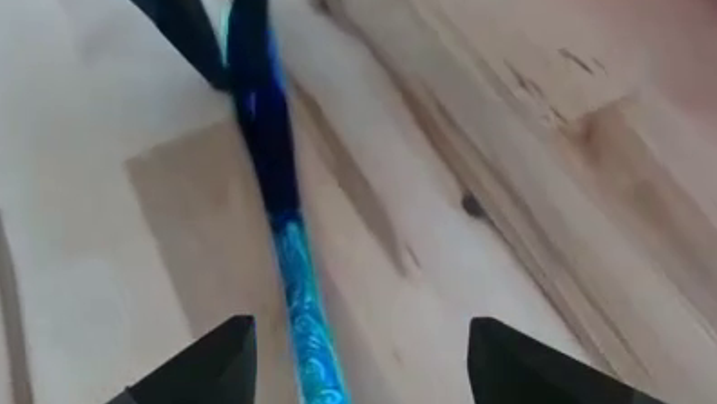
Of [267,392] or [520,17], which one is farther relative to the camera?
[520,17]

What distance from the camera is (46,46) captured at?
22.2 cm

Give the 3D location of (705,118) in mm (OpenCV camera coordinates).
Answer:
(115, -27, 208)

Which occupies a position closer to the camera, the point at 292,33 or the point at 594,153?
the point at 594,153

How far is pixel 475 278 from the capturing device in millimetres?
176

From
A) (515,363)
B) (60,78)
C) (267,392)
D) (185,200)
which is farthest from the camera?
(60,78)

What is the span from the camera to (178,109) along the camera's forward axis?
207 millimetres

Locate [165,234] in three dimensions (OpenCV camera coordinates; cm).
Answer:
(-6.1, 1.0, 18.1)

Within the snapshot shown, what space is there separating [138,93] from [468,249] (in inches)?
5.06

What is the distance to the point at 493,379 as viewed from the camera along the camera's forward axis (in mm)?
95

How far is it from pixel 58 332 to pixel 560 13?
208 millimetres

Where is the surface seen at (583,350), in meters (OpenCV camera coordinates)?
(0.062, 0.041, 0.165)

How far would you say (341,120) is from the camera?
205 millimetres

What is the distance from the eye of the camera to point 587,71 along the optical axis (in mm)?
218

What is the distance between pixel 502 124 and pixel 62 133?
0.500 feet

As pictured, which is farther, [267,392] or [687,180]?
[687,180]

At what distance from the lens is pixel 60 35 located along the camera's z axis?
22.5 centimetres

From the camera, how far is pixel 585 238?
0.601 ft

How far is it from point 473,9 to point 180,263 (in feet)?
0.478

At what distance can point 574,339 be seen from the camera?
16.6 centimetres

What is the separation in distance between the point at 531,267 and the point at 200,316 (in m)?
0.099

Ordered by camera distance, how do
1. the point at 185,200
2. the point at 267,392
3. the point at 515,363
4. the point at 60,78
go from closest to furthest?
the point at 515,363, the point at 267,392, the point at 185,200, the point at 60,78

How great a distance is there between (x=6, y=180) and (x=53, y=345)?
0.065m
